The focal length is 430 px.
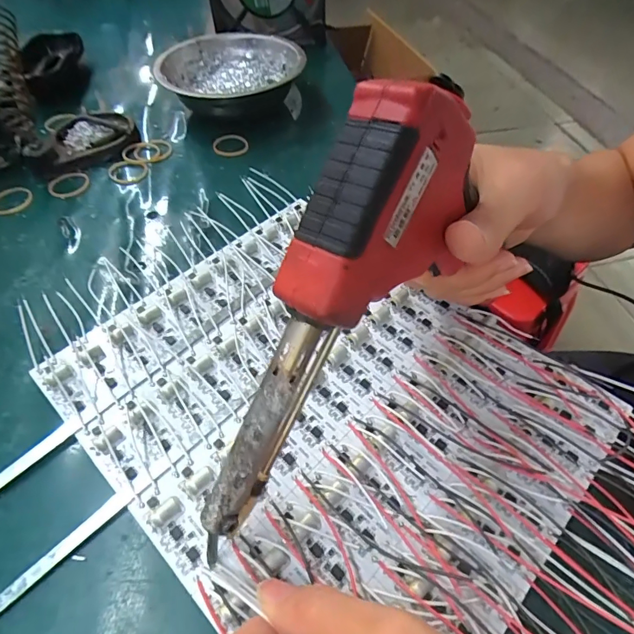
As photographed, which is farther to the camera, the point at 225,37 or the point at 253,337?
the point at 225,37

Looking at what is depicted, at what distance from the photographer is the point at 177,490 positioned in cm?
19.3

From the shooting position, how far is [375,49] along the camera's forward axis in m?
1.116

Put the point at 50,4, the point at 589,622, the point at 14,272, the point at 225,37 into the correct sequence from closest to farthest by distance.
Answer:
the point at 589,622 → the point at 14,272 → the point at 225,37 → the point at 50,4

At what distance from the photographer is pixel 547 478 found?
19.5cm

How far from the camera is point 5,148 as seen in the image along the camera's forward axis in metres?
0.347

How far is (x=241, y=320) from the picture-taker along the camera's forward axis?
0.808 ft

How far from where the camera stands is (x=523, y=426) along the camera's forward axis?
8.20 inches

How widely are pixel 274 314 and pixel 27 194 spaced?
0.232 metres

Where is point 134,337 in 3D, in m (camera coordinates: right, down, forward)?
(-0.100, 0.011, 0.237)

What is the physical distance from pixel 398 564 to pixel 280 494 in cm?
5.6

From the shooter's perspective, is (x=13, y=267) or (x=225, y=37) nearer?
(x=13, y=267)

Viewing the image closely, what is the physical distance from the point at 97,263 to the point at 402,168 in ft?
0.730

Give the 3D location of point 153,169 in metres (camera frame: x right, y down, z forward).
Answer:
(-0.130, -0.118, 0.346)

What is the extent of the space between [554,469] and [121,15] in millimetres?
1050

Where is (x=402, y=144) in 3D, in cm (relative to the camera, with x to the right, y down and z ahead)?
(2.6, -5.3, 13.4)

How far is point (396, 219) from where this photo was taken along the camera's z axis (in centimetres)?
14.4

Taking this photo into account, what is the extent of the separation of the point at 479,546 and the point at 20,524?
0.193 meters

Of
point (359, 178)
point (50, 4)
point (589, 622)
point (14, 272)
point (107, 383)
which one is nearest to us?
point (359, 178)

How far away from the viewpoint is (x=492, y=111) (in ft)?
5.635

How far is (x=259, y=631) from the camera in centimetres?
13.9

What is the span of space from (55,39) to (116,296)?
1.375 ft
